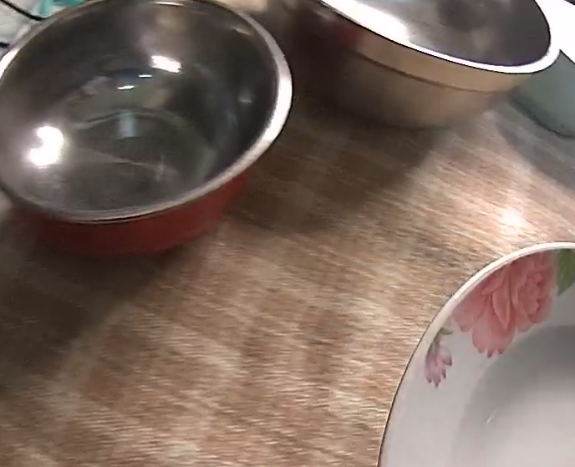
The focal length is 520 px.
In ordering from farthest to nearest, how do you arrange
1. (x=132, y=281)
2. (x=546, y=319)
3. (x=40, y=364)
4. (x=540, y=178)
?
(x=540, y=178) → (x=132, y=281) → (x=40, y=364) → (x=546, y=319)

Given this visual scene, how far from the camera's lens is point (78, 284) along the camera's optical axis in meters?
0.188

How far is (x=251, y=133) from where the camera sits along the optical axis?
18.2cm

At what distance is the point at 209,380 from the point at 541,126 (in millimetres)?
251

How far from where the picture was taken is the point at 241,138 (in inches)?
7.42

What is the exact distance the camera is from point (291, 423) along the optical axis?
175 mm

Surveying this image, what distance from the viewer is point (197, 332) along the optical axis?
0.188m

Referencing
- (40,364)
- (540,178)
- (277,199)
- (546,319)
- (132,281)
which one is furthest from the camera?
(540,178)

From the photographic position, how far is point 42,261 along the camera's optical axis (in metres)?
0.188

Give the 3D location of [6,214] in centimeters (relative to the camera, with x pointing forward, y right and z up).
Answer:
(19.3, -11.8, 1.5)

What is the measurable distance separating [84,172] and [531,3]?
0.767 ft

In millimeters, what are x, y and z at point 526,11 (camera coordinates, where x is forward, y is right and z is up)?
(242, 119, 129)

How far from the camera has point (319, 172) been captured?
233mm

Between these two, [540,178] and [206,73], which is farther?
[540,178]

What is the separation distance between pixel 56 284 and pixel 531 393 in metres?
0.176

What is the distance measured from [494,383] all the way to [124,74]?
18.5cm

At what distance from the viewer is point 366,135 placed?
0.819 feet

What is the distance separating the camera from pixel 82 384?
170mm

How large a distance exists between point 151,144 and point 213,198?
0.204ft

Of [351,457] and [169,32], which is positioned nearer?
[351,457]

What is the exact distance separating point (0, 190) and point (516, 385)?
0.566 ft

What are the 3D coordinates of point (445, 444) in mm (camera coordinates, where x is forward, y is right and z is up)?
(124, 41, -56)

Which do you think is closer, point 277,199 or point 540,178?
point 277,199
